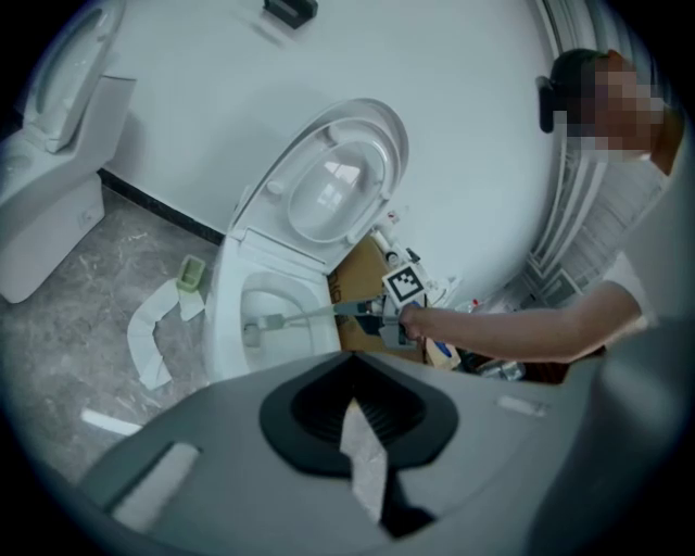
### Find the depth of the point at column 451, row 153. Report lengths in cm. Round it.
69 centimeters

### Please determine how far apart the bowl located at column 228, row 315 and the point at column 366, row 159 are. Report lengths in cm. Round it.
58 centimeters

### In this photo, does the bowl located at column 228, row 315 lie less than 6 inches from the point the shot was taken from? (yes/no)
no

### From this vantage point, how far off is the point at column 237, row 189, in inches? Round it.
24 inches

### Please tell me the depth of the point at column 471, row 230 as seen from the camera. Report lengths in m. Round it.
1.22 meters

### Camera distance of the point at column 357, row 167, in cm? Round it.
47 centimeters

